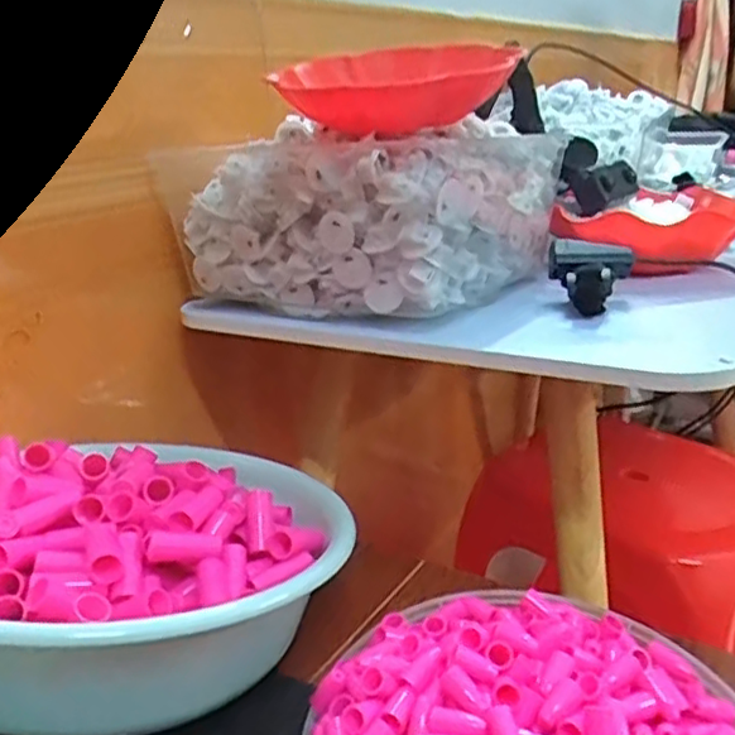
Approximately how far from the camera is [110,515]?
0.46 metres

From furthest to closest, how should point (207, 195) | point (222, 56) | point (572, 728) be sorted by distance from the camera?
point (222, 56) > point (207, 195) > point (572, 728)

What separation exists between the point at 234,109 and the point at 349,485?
1049 millimetres

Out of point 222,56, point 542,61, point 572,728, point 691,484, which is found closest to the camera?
point 572,728

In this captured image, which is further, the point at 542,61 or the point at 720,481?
the point at 542,61

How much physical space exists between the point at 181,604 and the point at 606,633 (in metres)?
0.24

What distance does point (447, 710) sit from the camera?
0.36m

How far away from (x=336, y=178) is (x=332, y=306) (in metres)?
0.11

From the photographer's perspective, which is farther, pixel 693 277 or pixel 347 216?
pixel 693 277

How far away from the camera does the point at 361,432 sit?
60.81 inches

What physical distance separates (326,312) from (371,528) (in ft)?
3.81

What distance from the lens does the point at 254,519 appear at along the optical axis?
0.49 metres

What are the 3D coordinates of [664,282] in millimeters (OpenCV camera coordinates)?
(271, -78, 681)

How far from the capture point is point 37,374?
780mm

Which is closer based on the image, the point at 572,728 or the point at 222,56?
the point at 572,728

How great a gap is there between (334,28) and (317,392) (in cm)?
43.6

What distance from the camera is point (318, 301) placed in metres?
0.62

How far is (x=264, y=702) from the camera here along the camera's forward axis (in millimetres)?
449

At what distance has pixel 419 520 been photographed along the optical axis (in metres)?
1.70

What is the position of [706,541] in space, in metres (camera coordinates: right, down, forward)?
(0.330, 0.169, 0.725)

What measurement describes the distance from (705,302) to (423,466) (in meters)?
1.00

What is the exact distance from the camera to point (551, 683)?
388 millimetres

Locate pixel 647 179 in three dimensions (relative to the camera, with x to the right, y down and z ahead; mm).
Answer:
(418, -280, 1115)
